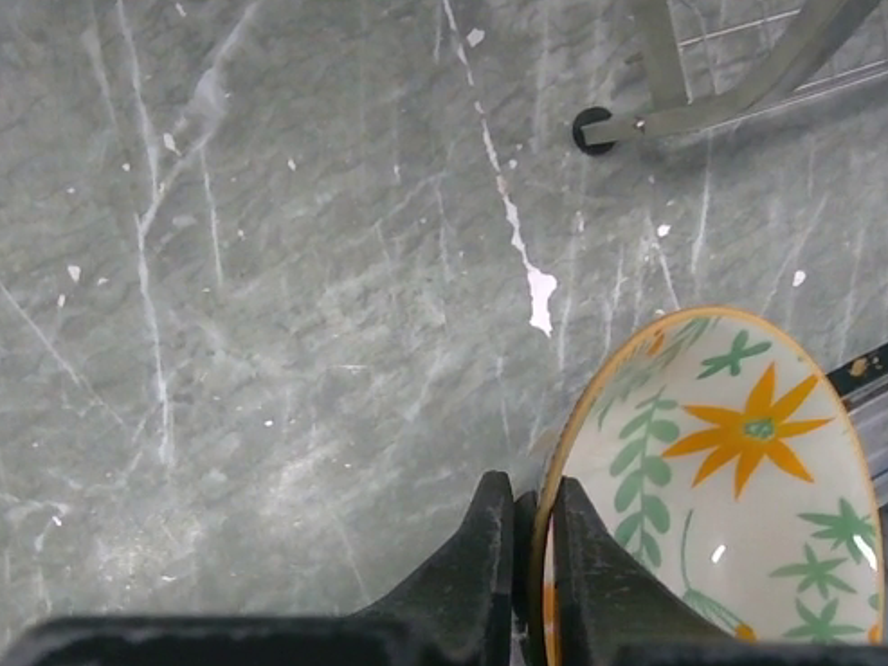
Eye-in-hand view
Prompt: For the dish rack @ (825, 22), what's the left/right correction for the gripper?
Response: right by 3.0in

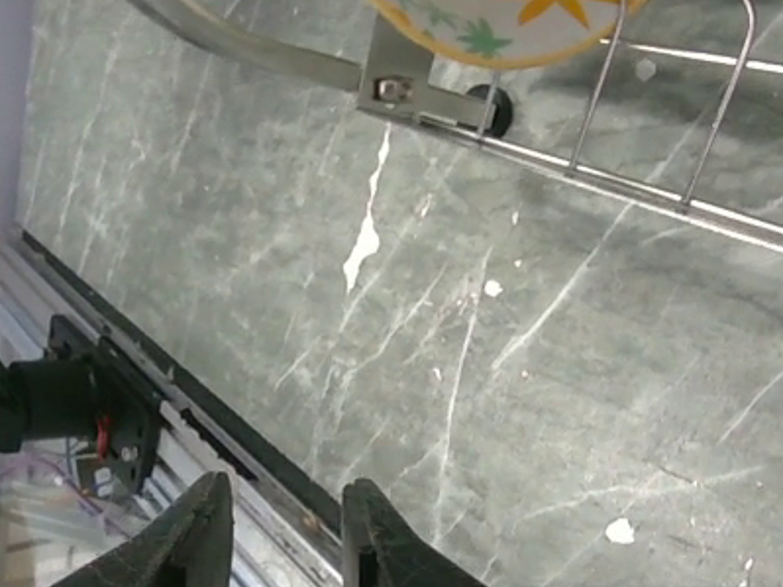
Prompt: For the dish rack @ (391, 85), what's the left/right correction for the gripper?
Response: right by 1.1in

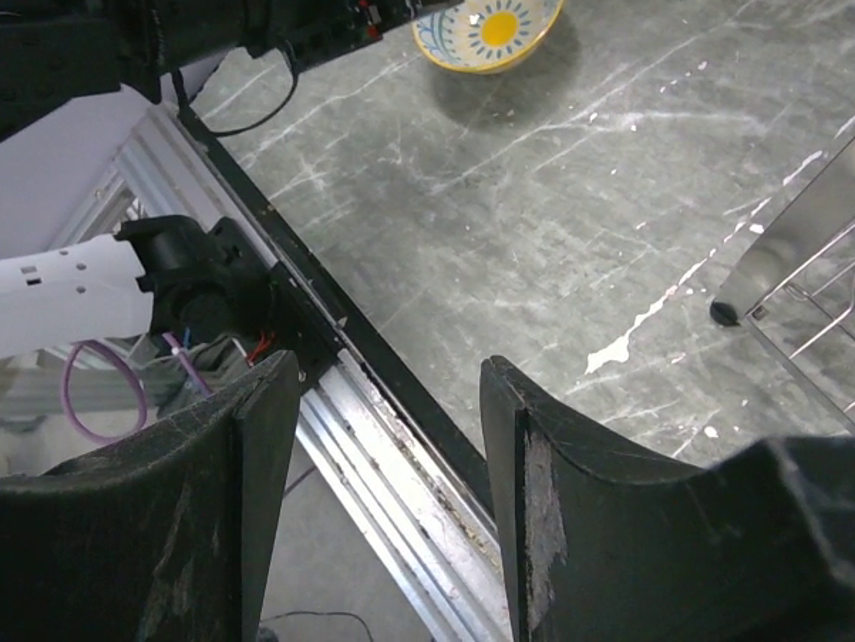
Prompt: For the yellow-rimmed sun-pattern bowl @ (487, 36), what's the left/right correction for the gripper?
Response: right by 2.7in

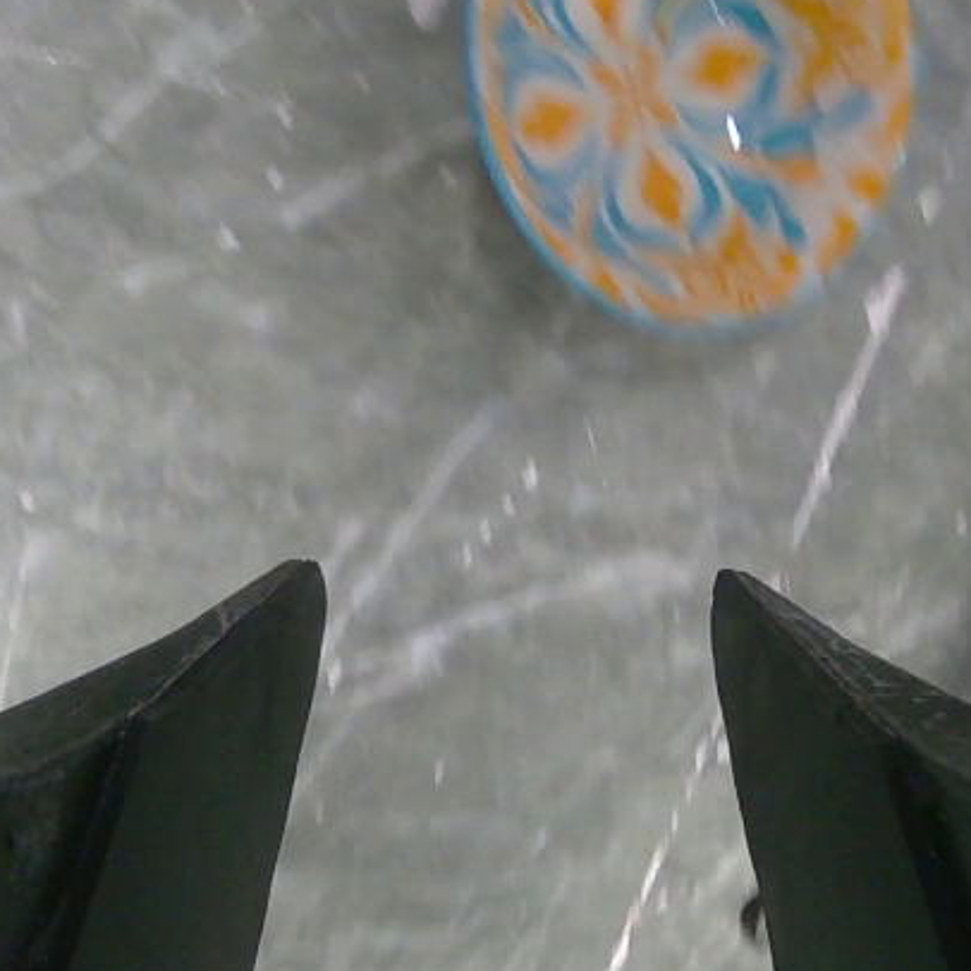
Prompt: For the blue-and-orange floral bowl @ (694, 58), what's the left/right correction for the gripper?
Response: right by 1.8in

